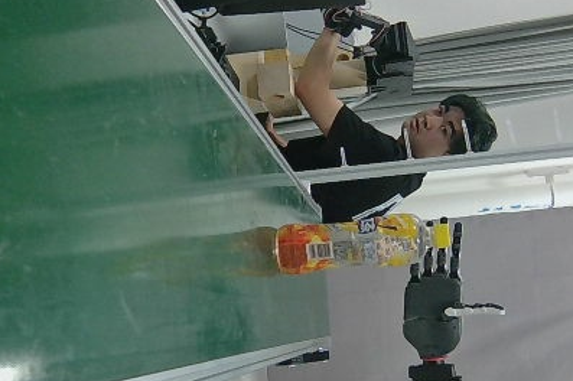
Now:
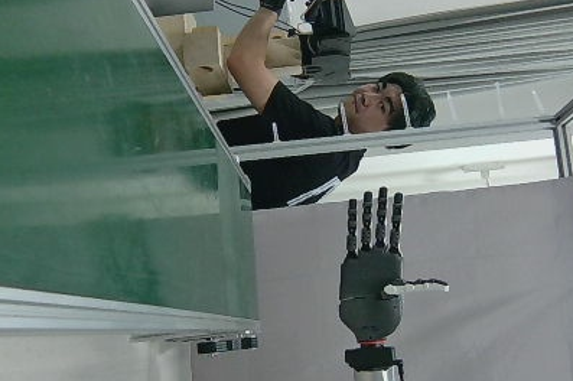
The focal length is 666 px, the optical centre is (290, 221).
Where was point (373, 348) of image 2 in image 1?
[434, 365]
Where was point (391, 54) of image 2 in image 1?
[456, 65]
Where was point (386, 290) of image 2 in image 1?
[446, 313]
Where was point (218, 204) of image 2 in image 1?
hidden
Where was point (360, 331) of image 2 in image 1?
[422, 348]
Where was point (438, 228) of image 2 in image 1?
[497, 248]
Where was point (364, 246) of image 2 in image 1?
[426, 271]
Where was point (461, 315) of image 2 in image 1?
[519, 330]
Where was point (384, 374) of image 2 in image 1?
out of view
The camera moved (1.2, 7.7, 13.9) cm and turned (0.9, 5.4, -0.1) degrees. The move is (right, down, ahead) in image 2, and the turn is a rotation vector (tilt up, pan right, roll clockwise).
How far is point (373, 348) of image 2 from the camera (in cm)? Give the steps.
Match in image 1: (434, 365)
Lens distortion: small
Without the rotation = (434, 365) rotated by (-0.9, -5.4, 0.1) degrees = (370, 374)
Disparity in y = 374 − 348 = 26 px
Pixels from centre = 374 − 221 = 153 px
Depth = (focal length × move down − pixels from centre × move ahead) / disparity = (666 × 7.7 − 153 × 13.9) / 26 = (5128.2 − 2126.7) / 26 = 3001.5 / 26 = 115.4 cm
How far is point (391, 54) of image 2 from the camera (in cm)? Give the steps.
Match in image 1: (456, 65)
Lens distortion: small
Without the rotation = (456, 65) rotated by (-0.9, -5.4, 0.1) degrees = (390, 79)
Disparity in y = 79 − 54 = 25 px
Pixels from centre = 79 − 221 = -142 px
Depth = (focal length × move down − pixels from centre × move ahead) / disparity = (666 × 7.7 − (-142) × 13.9) / 25 = (5128.2 − (-1973.8)) / 25 = 7102 / 25 = 284.1 cm
